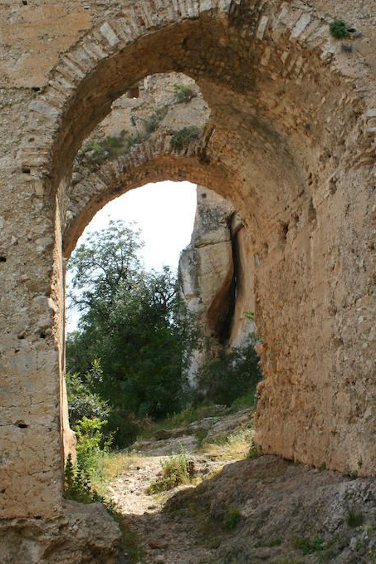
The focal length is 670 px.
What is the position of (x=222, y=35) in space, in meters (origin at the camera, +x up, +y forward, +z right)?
(2.09, 5.82, 0.30)

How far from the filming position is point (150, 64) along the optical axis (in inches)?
239

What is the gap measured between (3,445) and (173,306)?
52.0ft

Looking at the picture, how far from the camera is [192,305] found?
19959 mm

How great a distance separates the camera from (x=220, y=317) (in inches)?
798

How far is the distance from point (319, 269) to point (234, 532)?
2.60 m

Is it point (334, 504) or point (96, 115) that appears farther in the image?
point (96, 115)

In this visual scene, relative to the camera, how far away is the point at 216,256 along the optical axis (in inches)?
763

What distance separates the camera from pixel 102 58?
18.0 feet

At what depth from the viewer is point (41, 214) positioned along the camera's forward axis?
207 inches

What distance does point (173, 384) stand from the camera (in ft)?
60.2

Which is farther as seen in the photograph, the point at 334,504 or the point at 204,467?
the point at 204,467

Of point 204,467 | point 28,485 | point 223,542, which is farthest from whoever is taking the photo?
point 204,467

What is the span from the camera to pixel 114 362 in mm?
18597

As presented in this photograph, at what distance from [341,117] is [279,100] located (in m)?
0.80

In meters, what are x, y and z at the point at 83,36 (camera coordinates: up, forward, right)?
(1.97, 5.52, -0.84)

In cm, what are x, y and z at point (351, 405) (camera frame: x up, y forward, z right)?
(-101, 546, 134)

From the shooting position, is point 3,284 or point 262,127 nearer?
point 3,284

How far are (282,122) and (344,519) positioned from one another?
11.9ft

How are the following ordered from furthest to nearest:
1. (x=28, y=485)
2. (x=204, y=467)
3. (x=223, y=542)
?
(x=204, y=467) > (x=223, y=542) > (x=28, y=485)

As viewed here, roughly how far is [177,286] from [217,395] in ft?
15.7

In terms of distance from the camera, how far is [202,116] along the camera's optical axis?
9474 mm

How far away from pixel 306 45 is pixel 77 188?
14.8 ft
